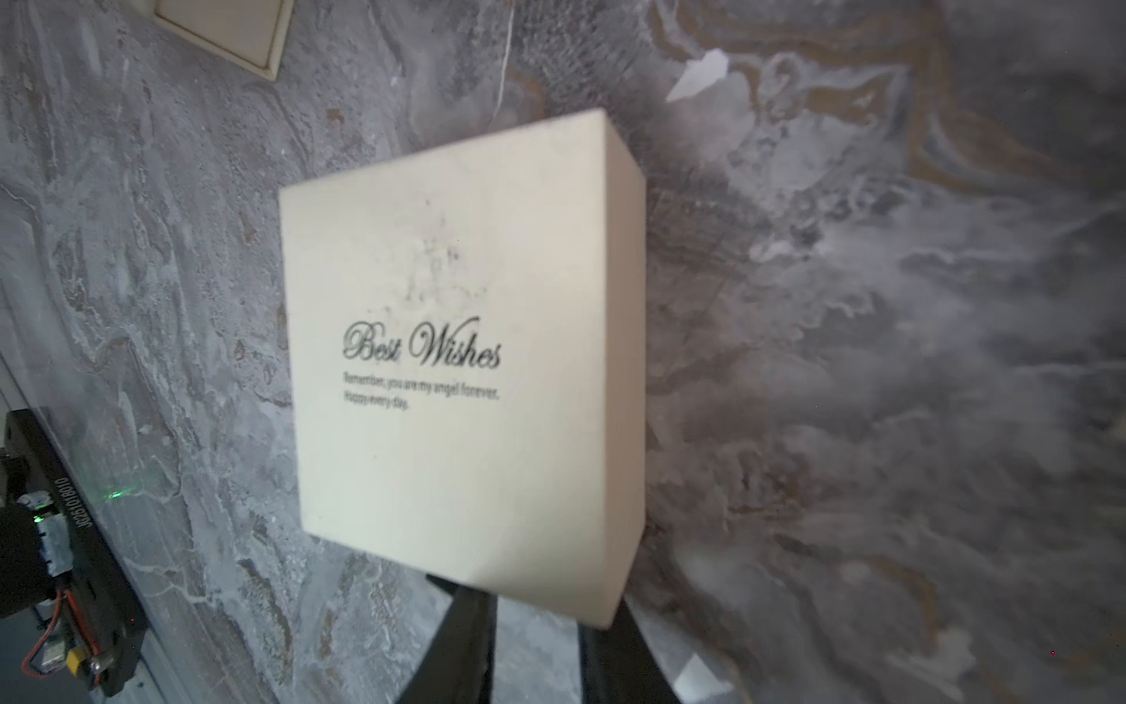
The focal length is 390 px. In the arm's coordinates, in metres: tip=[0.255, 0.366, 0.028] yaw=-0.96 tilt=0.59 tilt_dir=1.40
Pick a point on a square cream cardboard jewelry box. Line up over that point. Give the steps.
Square cream cardboard jewelry box: at (467, 255)
Going straight down, the gripper lands at: (566, 541)
Offset right in the picture ≈ -0.006 m
Offset up in the picture ≈ 0.068 m
Picture right, in the arm's axes = (cos(yaw), sin(yaw)) = (cos(-0.96), sin(-0.96)) = (0.574, -0.819)
Picture up, in the arm's axes = (-sin(yaw), cos(yaw)) = (0.819, 0.574)
Move = offset right × picture right + offset up × picture up = -0.006 × (0.574, -0.819) + 0.068 × (0.819, 0.574) = (0.052, 0.044) m
Target = tip + move = (0.255, 0.366) + (0.052, 0.044) = (0.307, 0.410) m
Length of the move = √(0.052² + 0.044²) = 0.068 m
Lined up before the move (within 0.02 m)? 0.068 ≥ 0.02, so no
